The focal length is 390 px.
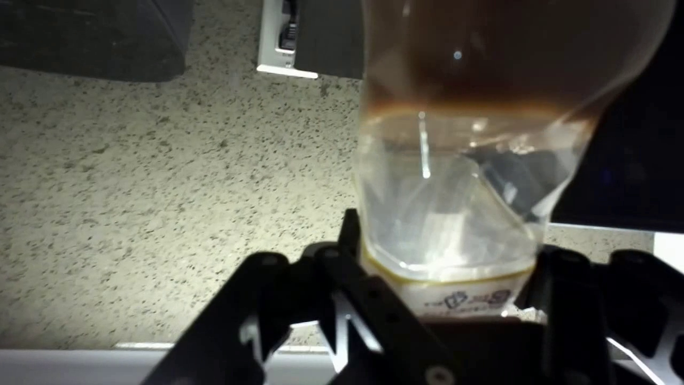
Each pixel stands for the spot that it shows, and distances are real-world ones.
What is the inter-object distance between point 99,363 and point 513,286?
44.2 centimetres

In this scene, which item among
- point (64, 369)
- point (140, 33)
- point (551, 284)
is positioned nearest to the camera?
point (551, 284)

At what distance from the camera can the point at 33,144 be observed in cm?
40.5

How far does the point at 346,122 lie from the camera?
464 millimetres

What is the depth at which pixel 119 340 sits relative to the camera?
1.367ft

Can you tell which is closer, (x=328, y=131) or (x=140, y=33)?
(x=140, y=33)

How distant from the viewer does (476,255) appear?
4.79 inches

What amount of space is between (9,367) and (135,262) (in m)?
0.15

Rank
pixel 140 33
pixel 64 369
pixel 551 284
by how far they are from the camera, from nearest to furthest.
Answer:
pixel 551 284 < pixel 140 33 < pixel 64 369

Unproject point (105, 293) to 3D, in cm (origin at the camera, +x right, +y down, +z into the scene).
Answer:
(-25.3, 10.7, 41.5)

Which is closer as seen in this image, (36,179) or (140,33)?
(140,33)

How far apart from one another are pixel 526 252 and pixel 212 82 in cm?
39.7

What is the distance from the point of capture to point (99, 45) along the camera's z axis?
308mm

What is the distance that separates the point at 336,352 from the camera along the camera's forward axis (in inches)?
4.23

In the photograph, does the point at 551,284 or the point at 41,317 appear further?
the point at 41,317

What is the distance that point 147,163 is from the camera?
16.69 inches

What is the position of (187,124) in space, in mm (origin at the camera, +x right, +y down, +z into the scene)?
(-173, -76, 432)

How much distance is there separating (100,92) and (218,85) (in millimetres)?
121

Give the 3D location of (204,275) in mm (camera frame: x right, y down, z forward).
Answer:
(-155, 91, 433)

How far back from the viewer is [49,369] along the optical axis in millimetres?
399

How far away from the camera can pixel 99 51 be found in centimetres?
32.0

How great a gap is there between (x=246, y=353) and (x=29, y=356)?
17.55 inches

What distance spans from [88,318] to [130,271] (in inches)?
2.43
